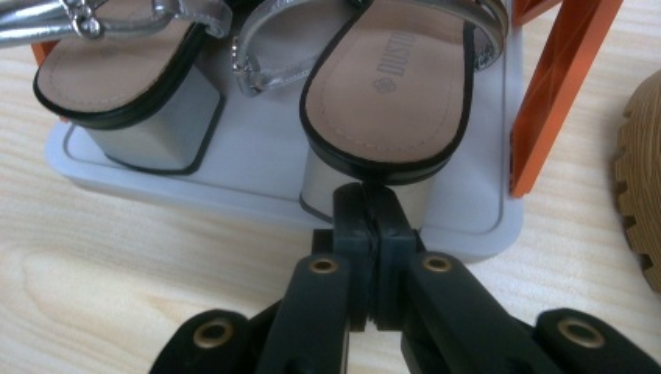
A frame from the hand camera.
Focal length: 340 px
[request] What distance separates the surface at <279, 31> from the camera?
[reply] 203 mm
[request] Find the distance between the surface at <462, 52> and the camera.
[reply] 116 mm
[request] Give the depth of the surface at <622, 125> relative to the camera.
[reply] 179 mm
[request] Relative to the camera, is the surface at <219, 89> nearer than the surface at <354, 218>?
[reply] no
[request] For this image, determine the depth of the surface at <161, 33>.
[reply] 137 mm
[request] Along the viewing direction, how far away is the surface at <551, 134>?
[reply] 135 mm
